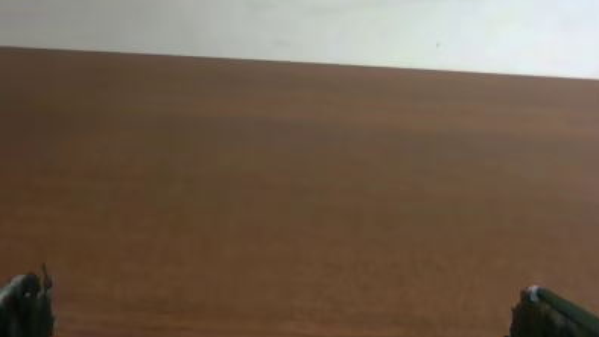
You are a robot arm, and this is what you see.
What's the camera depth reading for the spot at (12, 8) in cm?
60.4 cm
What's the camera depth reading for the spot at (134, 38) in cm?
61.9 cm
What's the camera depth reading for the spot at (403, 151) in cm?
46.6 cm
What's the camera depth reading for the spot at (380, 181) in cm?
42.6 cm
